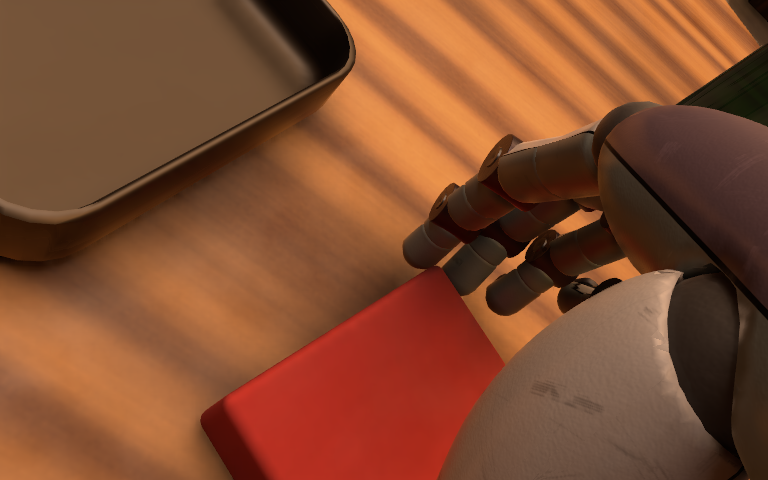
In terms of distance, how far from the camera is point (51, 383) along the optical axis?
163 mm

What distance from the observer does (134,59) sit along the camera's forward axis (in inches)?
8.42

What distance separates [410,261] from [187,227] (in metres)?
0.07

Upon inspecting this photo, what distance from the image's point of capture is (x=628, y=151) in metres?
0.11

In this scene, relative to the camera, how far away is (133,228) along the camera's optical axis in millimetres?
192

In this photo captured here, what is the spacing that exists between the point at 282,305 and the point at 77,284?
2.33 inches

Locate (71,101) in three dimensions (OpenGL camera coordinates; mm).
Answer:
(-92, 41, -196)

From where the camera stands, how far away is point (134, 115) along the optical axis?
20.5 cm

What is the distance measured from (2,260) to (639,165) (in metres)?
0.15

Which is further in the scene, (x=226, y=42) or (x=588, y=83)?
(x=588, y=83)

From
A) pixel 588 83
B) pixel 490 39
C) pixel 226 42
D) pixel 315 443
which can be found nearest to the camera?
pixel 315 443

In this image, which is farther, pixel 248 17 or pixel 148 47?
pixel 248 17

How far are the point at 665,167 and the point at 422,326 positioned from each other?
0.12 m

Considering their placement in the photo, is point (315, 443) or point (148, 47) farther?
point (148, 47)

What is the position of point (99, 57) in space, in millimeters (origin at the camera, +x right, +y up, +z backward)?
(-89, 57, -207)

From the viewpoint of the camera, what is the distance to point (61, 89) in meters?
0.20

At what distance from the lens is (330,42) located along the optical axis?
0.24 metres

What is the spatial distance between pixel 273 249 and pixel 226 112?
0.05 m

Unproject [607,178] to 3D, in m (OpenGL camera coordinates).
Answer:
(0.037, 0.010, -0.111)

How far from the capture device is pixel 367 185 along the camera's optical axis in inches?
9.82

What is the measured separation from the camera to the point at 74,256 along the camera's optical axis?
0.18m

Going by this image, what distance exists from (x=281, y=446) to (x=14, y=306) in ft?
0.25

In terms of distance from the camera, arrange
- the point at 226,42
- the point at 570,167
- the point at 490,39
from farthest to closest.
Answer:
1. the point at 490,39
2. the point at 226,42
3. the point at 570,167
